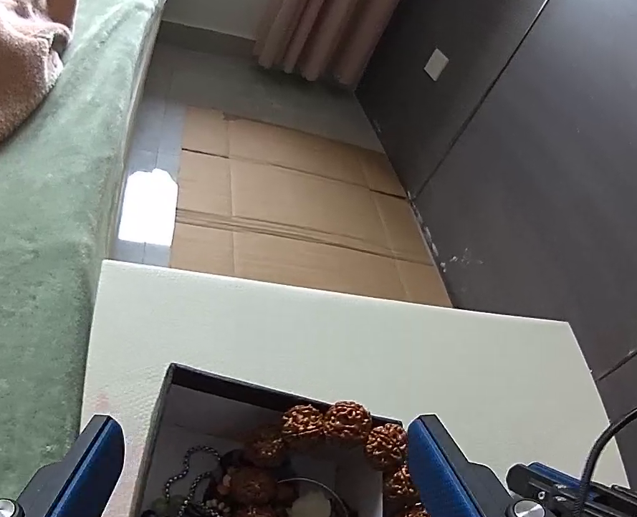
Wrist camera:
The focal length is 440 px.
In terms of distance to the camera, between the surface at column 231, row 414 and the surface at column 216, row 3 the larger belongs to the surface at column 216, row 3.
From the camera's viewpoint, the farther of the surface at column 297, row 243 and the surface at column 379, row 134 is the surface at column 379, row 134.
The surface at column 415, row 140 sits 1.3 meters from the camera.
